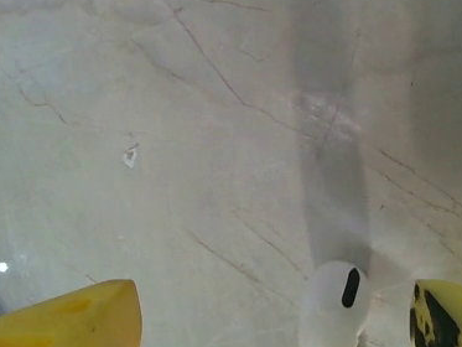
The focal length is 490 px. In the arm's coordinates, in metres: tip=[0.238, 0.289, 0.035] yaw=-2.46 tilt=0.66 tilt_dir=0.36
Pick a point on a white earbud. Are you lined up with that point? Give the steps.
White earbud: at (337, 300)
Going straight down, the gripper lands at: (339, 249)
Offset right in the image ≈ 0.004 m
Offset up in the image ≈ -0.007 m
Image right, in the arm's axes = (cos(yaw), sin(yaw)) = (cos(-2.46), sin(-2.46)) = (-0.777, -0.630)
Image up, in the arm's axes = (-sin(yaw), cos(yaw)) = (0.630, -0.777)
Move = offset right × image right + offset up × image up = 0.004 × (-0.777, -0.630) + (-0.007) × (0.630, -0.777) = (-0.008, 0.003) m
Goal = tip + move = (0.238, 0.289) + (-0.008, 0.003) = (0.230, 0.292) m
Distance to move = √((-0.008)² + 0.003²) = 0.009 m
Lined up (within 0.02 m)? 0.009 < 0.02, so yes
